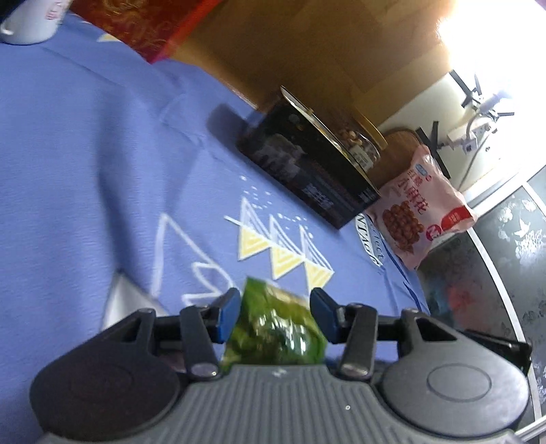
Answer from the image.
Input: Looking at this photo, is the black box at <306, 163> farther from the camera than the pink bag at <419, 211>?
Output: no
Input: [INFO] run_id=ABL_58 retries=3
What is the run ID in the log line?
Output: ABL_58
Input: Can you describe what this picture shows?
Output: A dark gripper reaches toward a small green and black object on a blue patterned cloth, with a black box, a pink bag and other items farther back.
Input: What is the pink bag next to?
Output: The black box
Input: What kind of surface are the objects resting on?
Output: They are on a table covered with a blue patterned cloth.
